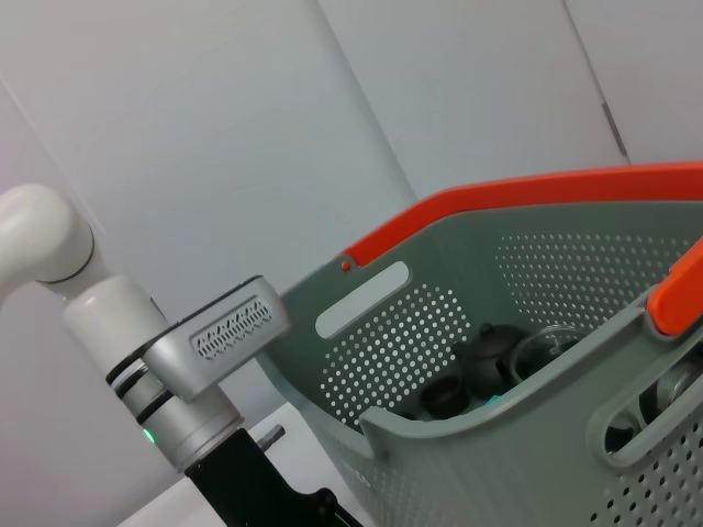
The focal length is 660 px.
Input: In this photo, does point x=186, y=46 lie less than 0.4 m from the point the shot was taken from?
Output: no
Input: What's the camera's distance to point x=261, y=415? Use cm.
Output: 87.8
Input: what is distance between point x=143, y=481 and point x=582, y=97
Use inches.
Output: 26.5
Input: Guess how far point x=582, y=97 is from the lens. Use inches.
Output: 21.0
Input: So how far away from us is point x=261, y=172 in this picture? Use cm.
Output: 83.1
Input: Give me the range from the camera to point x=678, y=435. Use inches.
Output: 13.0
